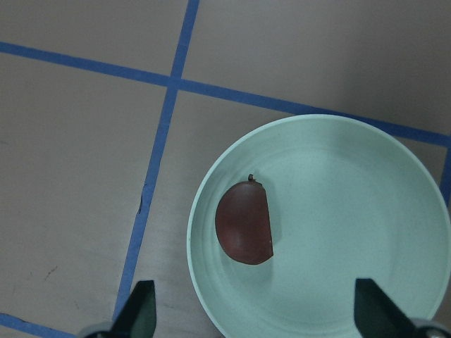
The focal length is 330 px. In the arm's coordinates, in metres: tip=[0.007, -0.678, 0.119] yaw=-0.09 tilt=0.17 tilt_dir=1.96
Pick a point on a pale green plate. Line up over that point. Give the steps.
Pale green plate: at (357, 209)
Spot straight below the gripper: (253, 254)
Offset right in the image ≈ 0.086 m
Offset up in the image ≈ 0.029 m
Image right, in the arm's axes = (cos(yaw), sin(yaw)) = (cos(-0.09), sin(-0.09)) = (0.996, -0.090)
Image up, in the arm's axes = (-sin(yaw), cos(yaw)) = (0.090, 0.996)
Move = offset right × image right + offset up × image up = 0.086 × (0.996, -0.090) + 0.029 × (0.090, 0.996) = (0.088, 0.021) m
New position = tip + move = (0.007, -0.678) + (0.088, 0.021) = (0.095, -0.657) m
Distance to move = √(0.088² + 0.021²) = 0.090 m
Lined up to begin with (within 0.02 m)? 0.090 ≥ 0.02, so no
